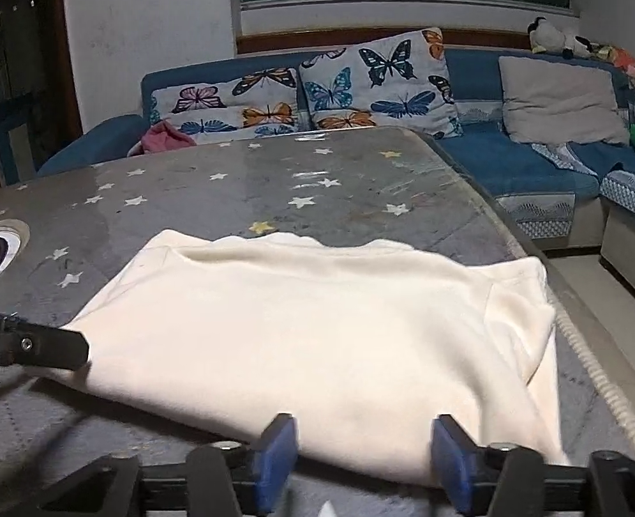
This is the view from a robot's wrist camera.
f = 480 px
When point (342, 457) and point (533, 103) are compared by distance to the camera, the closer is point (342, 457).
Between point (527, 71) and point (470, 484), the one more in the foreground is point (470, 484).
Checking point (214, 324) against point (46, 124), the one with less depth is point (214, 324).
